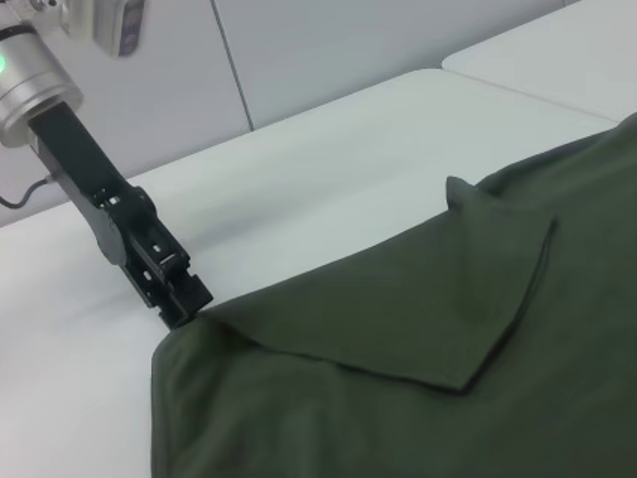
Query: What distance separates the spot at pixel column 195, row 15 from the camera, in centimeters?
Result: 89.7cm
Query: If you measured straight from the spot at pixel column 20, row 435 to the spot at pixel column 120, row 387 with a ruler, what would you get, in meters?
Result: 0.063m
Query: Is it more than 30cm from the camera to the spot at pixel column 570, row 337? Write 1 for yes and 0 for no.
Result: 1
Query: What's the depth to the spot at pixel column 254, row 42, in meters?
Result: 0.929m
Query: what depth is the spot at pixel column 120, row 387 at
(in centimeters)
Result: 56.7cm
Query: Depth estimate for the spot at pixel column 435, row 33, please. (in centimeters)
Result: 100.9cm
